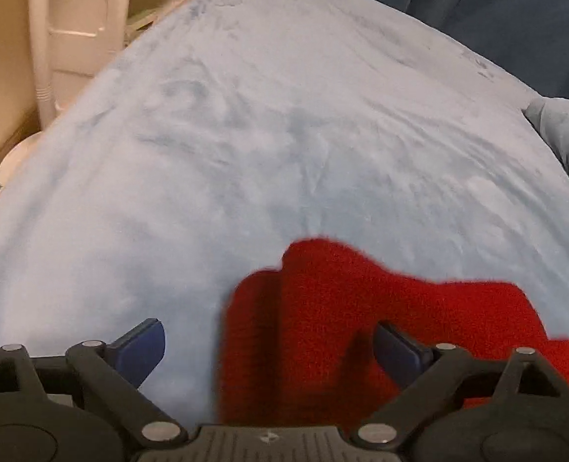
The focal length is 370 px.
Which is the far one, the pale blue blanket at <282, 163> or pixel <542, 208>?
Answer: Pixel <542, 208>.
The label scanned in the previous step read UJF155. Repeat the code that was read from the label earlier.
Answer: The label read UJF155.
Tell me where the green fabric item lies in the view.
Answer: The fabric item is red, not green, and it lies at the lower right.
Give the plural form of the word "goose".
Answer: Geese
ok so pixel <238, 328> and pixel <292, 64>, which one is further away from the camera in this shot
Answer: Pixel <292, 64>.
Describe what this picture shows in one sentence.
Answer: A black gripper is positioned over a bed-like surface covered in mottled pale blue and white fabric, with a bright red fabric item in front of it.
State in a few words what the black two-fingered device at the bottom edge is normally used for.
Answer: Grasping and holding objects
